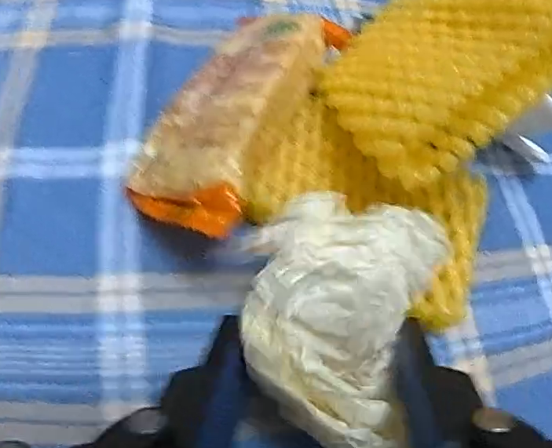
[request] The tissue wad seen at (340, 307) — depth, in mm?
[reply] 101
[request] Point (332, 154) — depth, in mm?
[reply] 155
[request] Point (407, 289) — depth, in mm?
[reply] 103
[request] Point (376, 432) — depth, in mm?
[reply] 100
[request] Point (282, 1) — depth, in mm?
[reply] 218
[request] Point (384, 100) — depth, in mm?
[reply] 136
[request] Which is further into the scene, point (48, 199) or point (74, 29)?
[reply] point (74, 29)
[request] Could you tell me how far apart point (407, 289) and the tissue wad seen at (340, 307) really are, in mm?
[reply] 16
